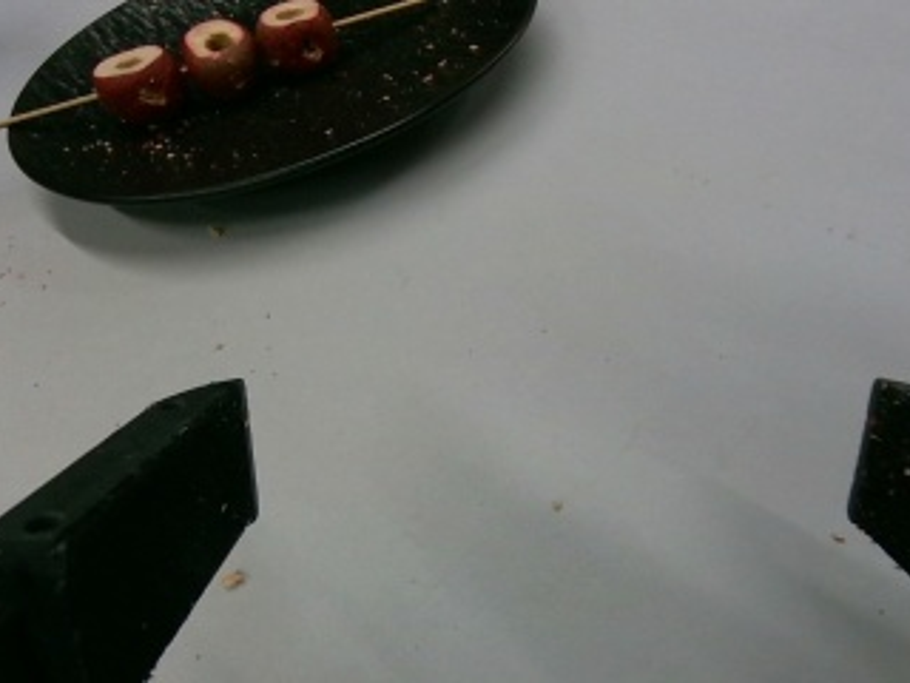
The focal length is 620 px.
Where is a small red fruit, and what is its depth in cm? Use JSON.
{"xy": [297, 29], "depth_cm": 22.5}
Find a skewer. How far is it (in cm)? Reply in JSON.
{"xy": [69, 106], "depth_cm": 22.2}
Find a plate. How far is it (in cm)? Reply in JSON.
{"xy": [416, 52], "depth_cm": 23.2}
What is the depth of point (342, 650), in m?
0.116
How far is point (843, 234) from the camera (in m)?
0.159
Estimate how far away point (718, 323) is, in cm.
14.9
